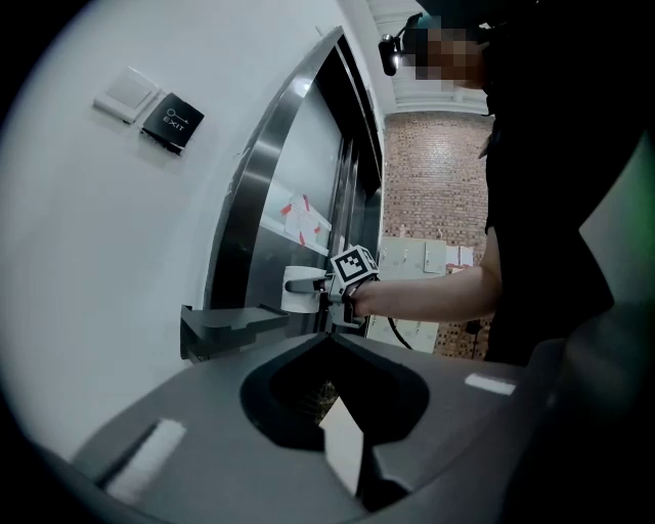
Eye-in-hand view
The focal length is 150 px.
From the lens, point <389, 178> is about 264.4 centimeters away.
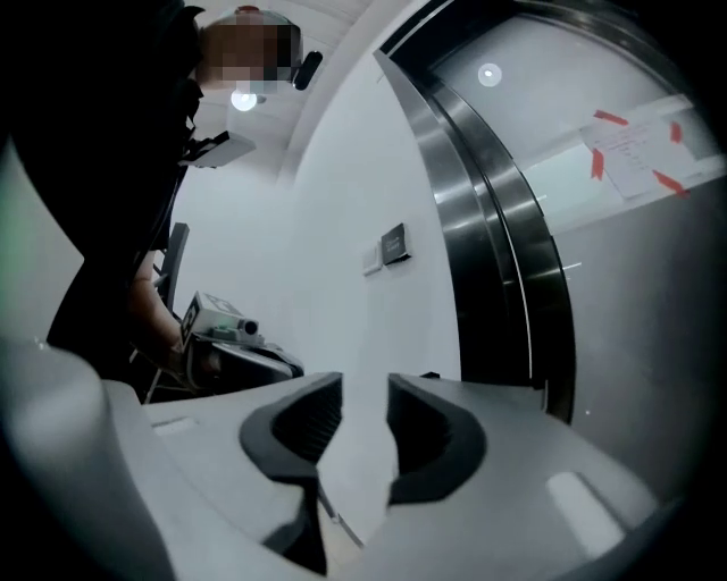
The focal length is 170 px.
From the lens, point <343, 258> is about 68.2 centimeters away.
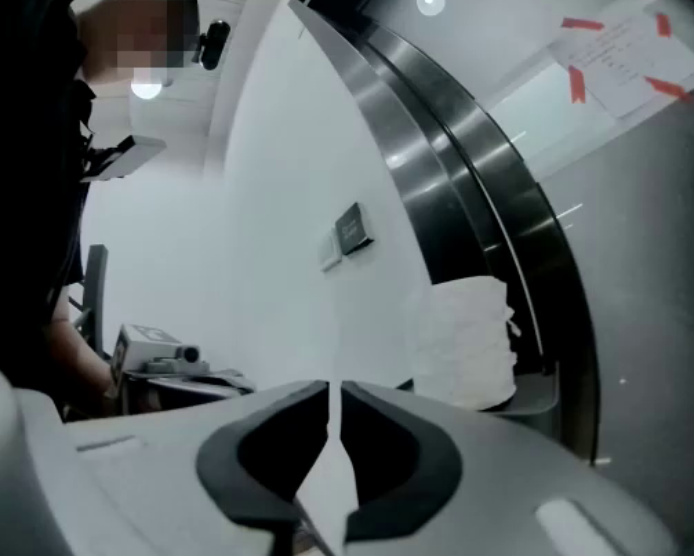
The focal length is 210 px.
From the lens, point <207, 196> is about 238.8 centimeters away.
